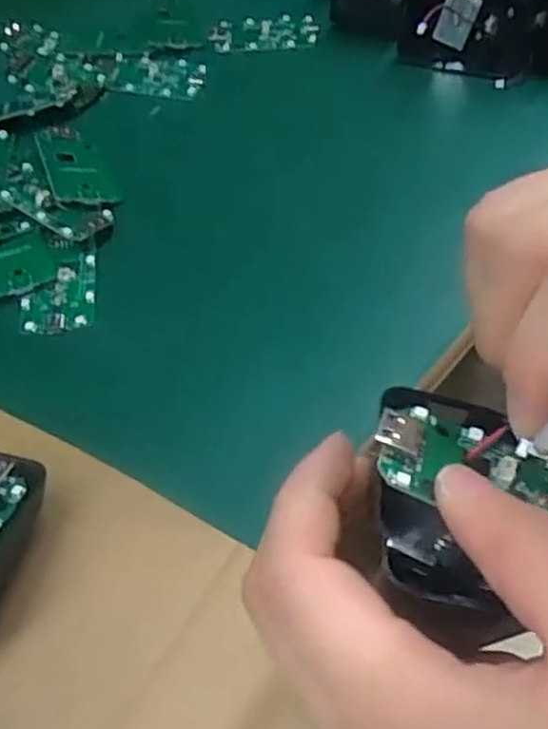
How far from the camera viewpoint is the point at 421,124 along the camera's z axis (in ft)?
1.312

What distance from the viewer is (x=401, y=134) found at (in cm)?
39.7

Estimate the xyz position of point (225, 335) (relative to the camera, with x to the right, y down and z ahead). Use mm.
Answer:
(-20, -12, 318)

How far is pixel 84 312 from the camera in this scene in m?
0.327

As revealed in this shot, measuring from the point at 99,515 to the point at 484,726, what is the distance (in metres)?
0.171

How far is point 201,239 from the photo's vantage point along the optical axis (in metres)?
0.354

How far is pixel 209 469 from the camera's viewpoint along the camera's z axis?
0.901 ft

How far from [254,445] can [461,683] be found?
0.156 m

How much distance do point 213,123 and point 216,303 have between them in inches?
5.02

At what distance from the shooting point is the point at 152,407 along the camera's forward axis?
0.295 metres

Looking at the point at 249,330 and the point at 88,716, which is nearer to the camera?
the point at 88,716

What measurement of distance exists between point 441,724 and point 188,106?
0.361m

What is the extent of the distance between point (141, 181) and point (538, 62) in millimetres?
226

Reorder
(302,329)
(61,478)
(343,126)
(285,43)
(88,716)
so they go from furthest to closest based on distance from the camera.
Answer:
(285,43)
(343,126)
(302,329)
(61,478)
(88,716)

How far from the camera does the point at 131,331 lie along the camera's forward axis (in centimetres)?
32.3

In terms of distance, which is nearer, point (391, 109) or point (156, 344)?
point (156, 344)

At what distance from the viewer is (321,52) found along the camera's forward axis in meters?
0.442

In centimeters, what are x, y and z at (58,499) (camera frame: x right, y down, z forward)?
(-7.7, 4.9, 26.9)

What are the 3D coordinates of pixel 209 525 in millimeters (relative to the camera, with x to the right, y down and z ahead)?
(-22, 56, 259)

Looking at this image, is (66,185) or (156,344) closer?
(156,344)

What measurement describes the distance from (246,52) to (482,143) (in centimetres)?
15.2

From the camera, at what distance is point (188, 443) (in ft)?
0.927

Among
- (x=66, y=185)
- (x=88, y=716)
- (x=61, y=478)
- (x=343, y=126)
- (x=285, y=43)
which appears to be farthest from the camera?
(x=285, y=43)
